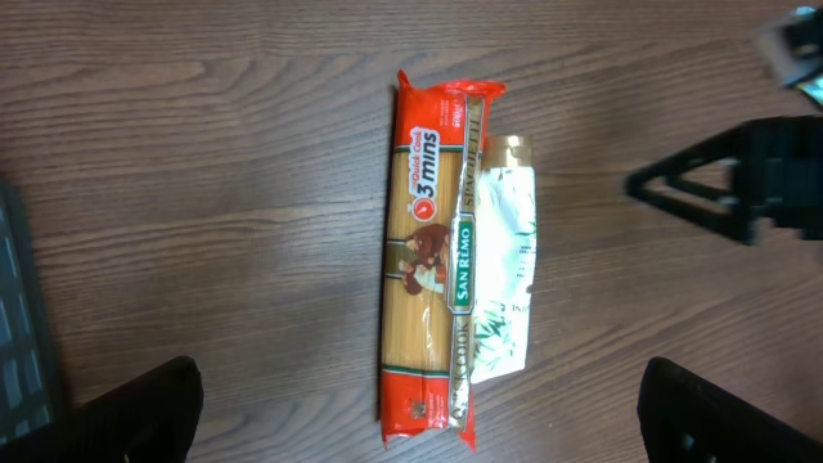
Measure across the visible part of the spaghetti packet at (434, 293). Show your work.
True span ≈ 28.4 cm
Opposite edges: (423, 432), (451, 83)
Apparent span = √((451 - 423)² + (432 - 83)²) = 350 px
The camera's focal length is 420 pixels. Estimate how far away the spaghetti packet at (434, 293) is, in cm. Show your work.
Depth = focal length × true span / apparent span = 420 × 28.4 / 350 = 34.1 cm
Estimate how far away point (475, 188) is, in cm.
33.7
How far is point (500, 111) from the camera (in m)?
0.392
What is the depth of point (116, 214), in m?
0.315
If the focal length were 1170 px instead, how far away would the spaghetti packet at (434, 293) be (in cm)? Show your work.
Depth = focal length × true span / apparent span = 1170 × 28.4 / 350 = 94.9 cm
